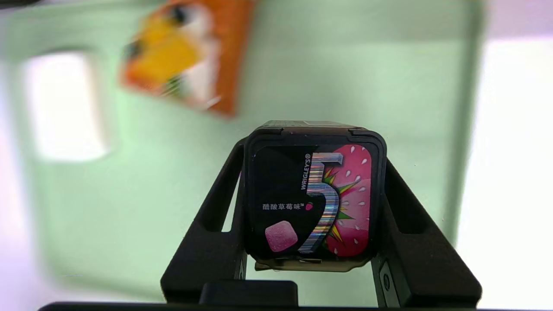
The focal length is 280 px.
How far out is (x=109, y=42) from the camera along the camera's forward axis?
0.831ft

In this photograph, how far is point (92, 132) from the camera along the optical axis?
0.776 feet

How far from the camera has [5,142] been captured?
30.1cm

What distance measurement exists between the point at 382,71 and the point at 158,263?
26.0 centimetres

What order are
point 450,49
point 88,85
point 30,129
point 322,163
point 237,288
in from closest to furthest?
point 237,288 < point 322,163 < point 450,49 < point 88,85 < point 30,129

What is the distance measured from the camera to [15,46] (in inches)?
11.07

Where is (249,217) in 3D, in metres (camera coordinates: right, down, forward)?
(-0.010, 0.021, 0.101)

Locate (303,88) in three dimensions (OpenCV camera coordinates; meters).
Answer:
(0.019, -0.055, 0.217)

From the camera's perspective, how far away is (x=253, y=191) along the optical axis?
10.0cm

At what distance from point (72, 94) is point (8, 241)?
0.715 feet

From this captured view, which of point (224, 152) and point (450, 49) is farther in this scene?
point (224, 152)

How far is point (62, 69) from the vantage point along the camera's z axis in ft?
0.76

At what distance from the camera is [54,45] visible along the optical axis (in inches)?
10.49

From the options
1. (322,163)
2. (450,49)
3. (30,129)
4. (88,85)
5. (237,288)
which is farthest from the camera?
(30,129)

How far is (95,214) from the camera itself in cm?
28.2

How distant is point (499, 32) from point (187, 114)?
0.774 ft

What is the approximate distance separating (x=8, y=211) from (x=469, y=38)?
1.541ft

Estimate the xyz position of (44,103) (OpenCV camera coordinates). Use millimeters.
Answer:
(-201, -48, 239)

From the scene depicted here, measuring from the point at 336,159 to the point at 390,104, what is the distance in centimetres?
12.8

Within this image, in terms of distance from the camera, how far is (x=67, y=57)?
0.23 metres

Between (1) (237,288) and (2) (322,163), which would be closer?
(1) (237,288)

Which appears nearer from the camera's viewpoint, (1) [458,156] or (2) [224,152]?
(1) [458,156]

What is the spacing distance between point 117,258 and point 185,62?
0.712 feet
